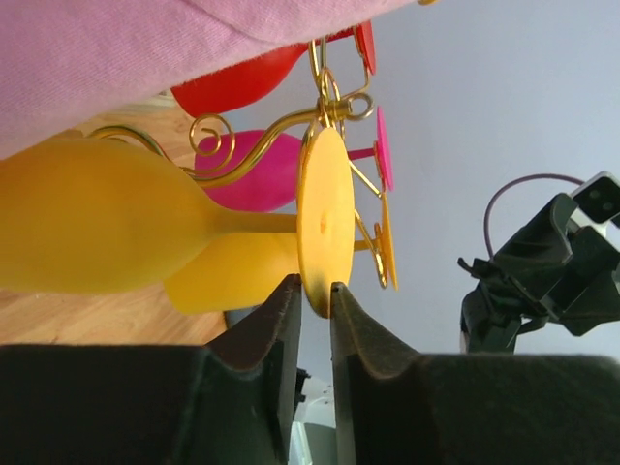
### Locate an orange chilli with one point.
I don't see an orange chilli.

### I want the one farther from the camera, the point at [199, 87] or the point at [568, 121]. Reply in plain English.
My answer is the point at [568, 121].

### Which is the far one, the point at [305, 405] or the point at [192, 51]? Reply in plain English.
It would be the point at [305, 405].

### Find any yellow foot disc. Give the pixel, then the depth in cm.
[325, 218], 15 cm

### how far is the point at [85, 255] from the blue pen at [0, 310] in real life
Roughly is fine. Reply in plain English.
I can't see the blue pen here.

